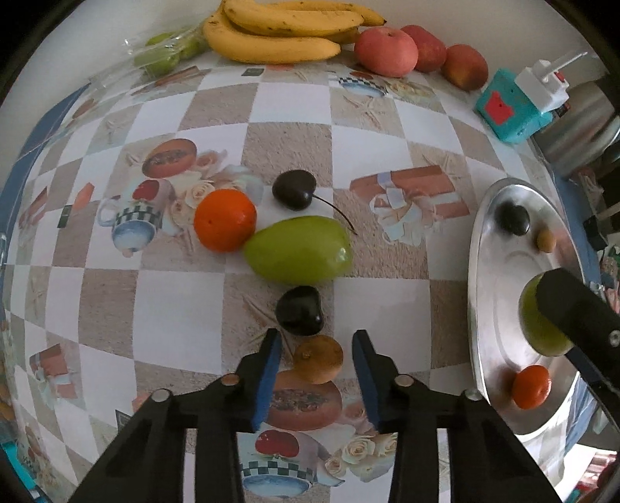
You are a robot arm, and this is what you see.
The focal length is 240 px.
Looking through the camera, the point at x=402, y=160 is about 0.167 m away.
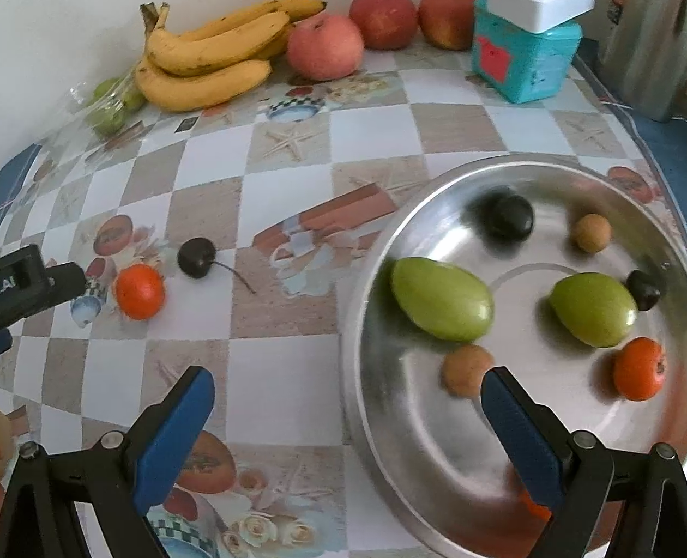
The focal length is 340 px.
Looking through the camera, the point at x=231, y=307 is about 0.199 m away.
